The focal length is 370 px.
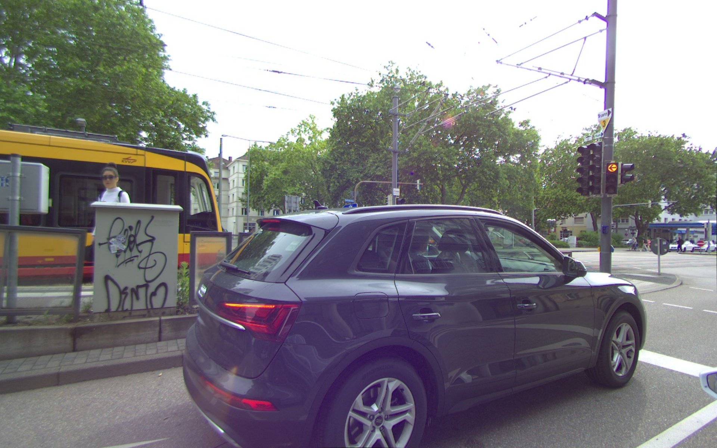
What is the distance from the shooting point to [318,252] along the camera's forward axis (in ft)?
7.09

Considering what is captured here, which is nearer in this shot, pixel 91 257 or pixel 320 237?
pixel 320 237

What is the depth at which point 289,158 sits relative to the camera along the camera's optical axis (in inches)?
2345

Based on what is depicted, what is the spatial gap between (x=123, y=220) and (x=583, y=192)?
419 inches

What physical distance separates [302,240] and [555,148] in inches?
3153

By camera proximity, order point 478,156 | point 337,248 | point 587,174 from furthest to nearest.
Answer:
point 478,156 → point 587,174 → point 337,248

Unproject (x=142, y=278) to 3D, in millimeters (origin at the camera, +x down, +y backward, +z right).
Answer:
(555, -4113, -2450)

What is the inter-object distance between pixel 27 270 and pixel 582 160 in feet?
45.4

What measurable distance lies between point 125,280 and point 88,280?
339 millimetres

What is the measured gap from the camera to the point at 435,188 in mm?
52858

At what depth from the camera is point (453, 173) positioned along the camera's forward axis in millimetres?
43949

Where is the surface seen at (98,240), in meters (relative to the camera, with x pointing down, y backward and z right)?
(0.15, -3.99, -2.86)

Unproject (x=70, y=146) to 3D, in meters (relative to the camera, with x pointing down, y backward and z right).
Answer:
(-1.78, -8.45, -6.69)

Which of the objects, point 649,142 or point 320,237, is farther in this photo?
point 649,142

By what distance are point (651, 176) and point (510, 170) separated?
113 feet

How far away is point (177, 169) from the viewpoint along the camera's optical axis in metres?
9.69

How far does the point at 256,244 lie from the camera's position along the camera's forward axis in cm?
312

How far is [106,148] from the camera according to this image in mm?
8792

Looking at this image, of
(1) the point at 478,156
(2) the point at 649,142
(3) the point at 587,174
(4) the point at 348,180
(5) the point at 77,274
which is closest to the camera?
(5) the point at 77,274

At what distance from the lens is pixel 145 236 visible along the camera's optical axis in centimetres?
414

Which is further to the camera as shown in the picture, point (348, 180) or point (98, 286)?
point (348, 180)

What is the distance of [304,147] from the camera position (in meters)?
51.6

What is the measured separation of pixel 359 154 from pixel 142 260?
43.7 metres
